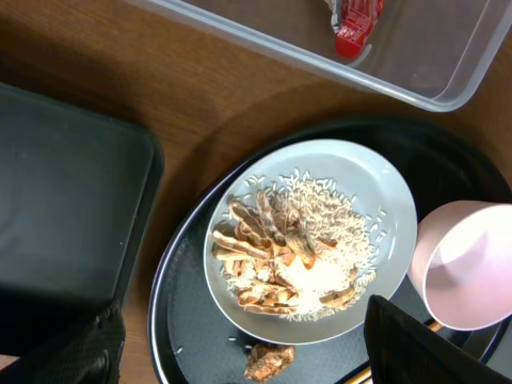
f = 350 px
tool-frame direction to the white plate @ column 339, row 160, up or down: down
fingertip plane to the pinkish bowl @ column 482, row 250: 21 centimeters
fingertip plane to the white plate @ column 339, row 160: 20 centimeters
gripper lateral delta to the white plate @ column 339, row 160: 8 centimeters right
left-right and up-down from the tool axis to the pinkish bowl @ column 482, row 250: 23 centimeters right, 13 centimeters down
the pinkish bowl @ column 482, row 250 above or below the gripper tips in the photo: above
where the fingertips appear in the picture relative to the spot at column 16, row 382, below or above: above
